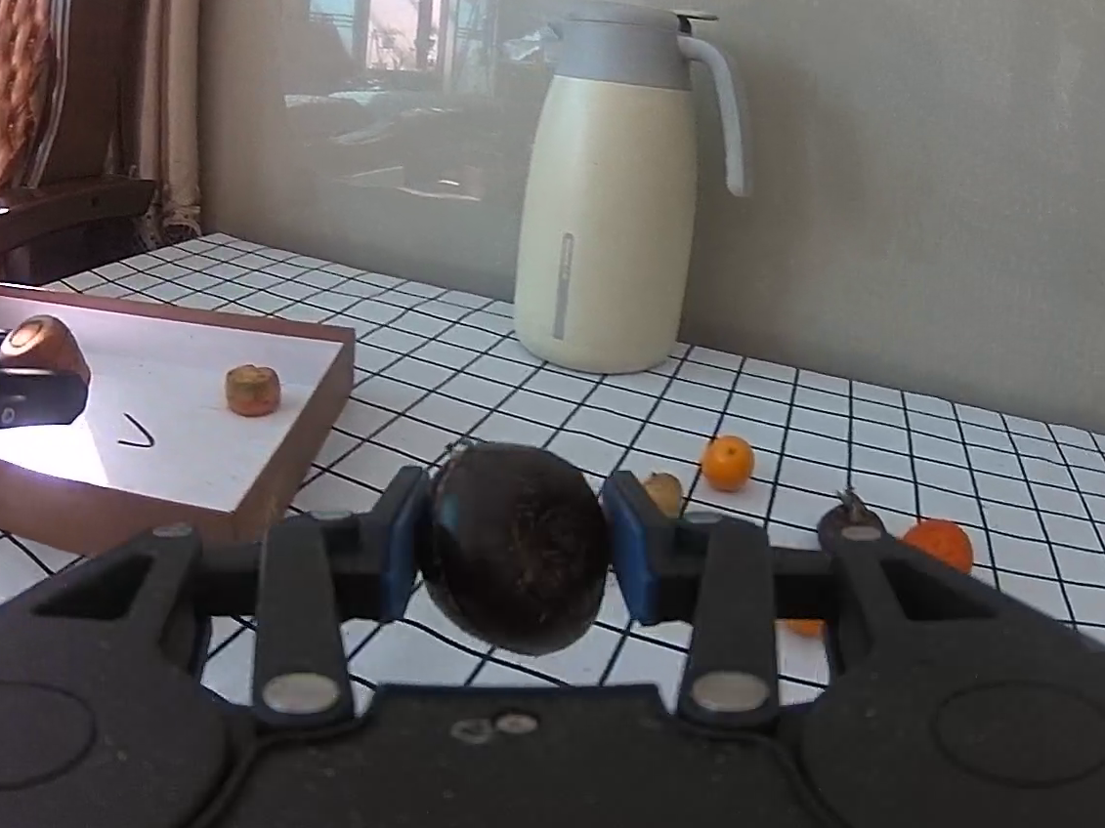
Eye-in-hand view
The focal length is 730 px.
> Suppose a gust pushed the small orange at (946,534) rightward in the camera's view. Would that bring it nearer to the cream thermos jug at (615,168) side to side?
No
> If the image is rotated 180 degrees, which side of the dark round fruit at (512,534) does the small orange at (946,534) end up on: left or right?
Left
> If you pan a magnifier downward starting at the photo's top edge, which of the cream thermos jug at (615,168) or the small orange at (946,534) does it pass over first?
The cream thermos jug
